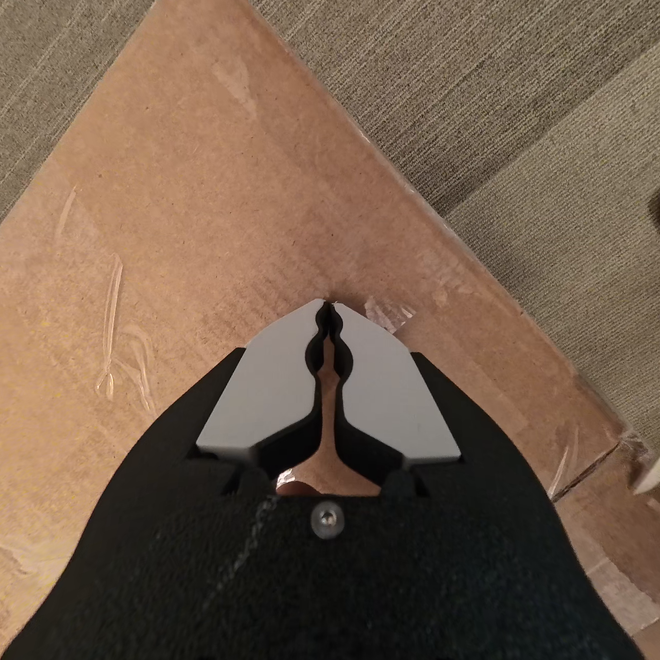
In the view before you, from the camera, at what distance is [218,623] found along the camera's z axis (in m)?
0.038

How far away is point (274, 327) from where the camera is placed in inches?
4.13

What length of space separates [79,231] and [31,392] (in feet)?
0.334

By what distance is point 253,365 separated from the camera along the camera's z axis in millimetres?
87

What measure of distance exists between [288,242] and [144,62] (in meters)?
0.116

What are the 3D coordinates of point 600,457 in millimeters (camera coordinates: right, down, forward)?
(144, 68, 147)

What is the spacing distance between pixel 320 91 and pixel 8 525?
0.322 meters

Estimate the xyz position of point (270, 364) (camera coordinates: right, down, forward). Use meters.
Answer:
(-0.019, 0.011, 0.087)

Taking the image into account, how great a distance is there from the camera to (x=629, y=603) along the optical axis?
0.153m

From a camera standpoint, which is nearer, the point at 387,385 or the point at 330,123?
the point at 387,385

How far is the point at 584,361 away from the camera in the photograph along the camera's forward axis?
19.89 inches

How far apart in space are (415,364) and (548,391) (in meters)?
0.105

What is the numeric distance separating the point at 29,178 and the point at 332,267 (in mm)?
790

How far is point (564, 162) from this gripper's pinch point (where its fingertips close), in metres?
0.573

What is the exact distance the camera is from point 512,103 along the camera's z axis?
0.457 meters

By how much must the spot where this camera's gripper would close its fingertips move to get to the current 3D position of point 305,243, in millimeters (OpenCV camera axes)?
(-12, -33, 0)

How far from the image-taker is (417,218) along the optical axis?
14.0 centimetres

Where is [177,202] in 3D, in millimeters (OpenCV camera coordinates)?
(-80, -67, 145)

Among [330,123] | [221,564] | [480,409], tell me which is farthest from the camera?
[330,123]

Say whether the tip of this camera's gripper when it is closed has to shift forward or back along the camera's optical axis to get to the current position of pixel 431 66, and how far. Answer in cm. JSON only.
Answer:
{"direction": "forward", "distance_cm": 31.8}

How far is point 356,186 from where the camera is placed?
0.456 ft

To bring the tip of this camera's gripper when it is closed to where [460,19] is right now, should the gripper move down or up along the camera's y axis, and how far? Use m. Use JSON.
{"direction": "up", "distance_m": 0.491}

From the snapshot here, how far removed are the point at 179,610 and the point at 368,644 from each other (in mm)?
26

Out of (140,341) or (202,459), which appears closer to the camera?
(202,459)

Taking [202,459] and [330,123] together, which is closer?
[202,459]

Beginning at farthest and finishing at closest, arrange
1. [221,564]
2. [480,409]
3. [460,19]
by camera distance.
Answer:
[460,19], [480,409], [221,564]

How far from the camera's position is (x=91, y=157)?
0.489ft
